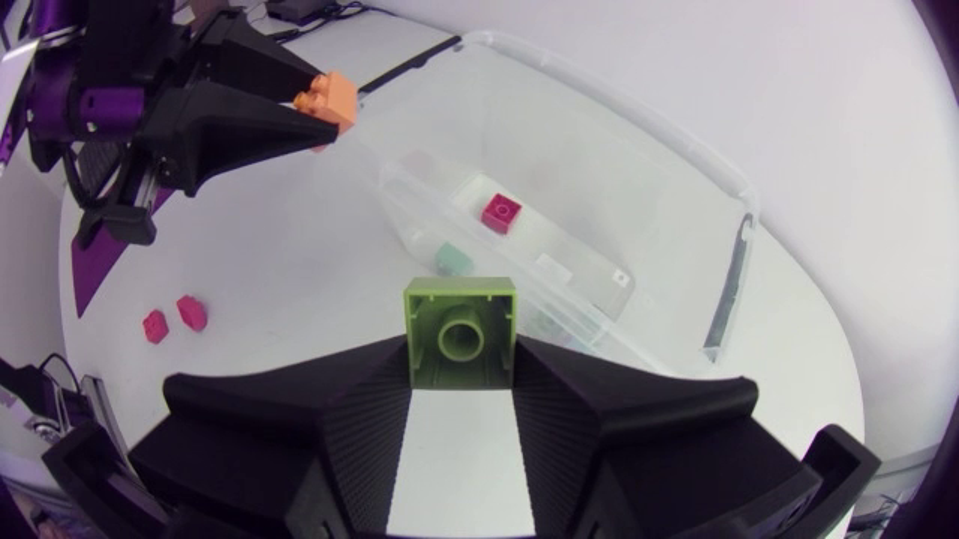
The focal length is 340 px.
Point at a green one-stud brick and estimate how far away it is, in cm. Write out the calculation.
Pixel: (460, 307)
Edges: (408, 333), (514, 333)
Size in the image = 514 − 408 = 106 px
Real size ≈ 3.0 cm
Distance = focal length × real size / size in the image = 340 × 3.0 / 106 = 9.6 cm
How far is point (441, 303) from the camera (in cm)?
9.8
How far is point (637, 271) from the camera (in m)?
0.342
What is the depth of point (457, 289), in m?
0.093
